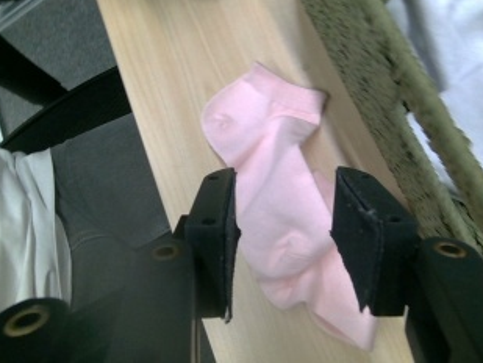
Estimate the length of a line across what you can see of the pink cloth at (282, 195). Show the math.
True size ≈ 18.8 cm
Opposite edges: (254, 66), (308, 309)
Size in the image = √((308 - 254)² + (309 - 66)²) = 249 px
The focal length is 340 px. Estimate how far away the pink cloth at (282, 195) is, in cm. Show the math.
Distance from the camera = focal length × true size / size in the image = 340 × 18.8 / 249 = 25.7 cm
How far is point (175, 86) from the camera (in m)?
0.290
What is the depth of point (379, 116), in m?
0.200
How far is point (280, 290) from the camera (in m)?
0.248
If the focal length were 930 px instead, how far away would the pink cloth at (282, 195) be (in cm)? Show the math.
Distance from the camera = focal length × true size / size in the image = 930 × 18.8 / 249 = 70.2 cm
